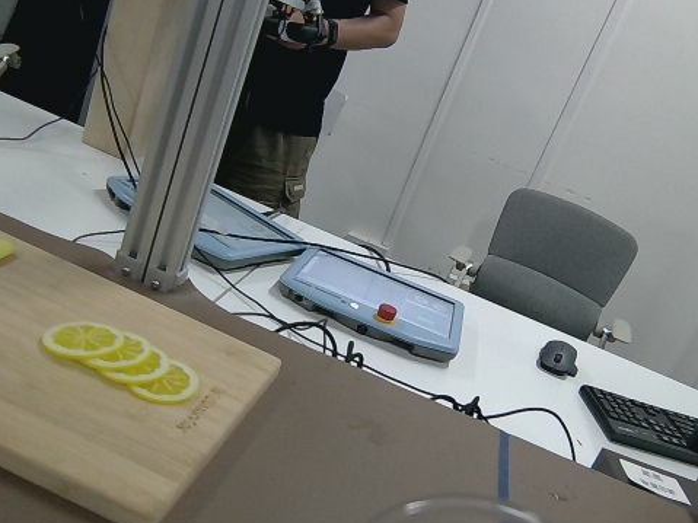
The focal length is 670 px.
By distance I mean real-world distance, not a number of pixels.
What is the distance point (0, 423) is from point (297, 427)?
22.5 cm

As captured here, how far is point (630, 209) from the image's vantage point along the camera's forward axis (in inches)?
96.59

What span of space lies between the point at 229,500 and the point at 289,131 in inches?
51.08

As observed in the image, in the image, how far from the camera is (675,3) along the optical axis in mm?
2219

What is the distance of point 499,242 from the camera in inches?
85.81

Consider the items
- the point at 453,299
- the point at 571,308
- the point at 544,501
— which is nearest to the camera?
the point at 544,501

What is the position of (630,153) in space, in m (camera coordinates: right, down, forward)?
(1.022, -0.393, 2.393)

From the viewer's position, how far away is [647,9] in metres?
2.242

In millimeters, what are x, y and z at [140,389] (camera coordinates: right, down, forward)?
(-156, 96, 517)

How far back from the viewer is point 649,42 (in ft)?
7.449

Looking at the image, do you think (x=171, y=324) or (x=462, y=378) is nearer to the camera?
(x=171, y=324)

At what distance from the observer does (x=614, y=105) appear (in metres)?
2.354

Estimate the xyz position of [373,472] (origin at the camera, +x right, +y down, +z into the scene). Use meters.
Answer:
(0.021, 0.175, 0.555)

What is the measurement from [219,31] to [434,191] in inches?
79.40

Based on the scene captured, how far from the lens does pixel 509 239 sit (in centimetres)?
216.4

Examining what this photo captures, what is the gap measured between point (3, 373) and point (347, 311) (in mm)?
576

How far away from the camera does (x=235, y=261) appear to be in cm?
104.8

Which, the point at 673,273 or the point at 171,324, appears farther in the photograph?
the point at 673,273

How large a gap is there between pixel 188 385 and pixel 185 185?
8.24 inches

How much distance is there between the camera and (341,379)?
2.210 feet

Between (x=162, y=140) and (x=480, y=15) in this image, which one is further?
(x=480, y=15)

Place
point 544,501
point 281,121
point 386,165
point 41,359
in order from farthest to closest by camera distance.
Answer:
point 386,165, point 281,121, point 544,501, point 41,359

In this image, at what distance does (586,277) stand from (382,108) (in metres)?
0.982
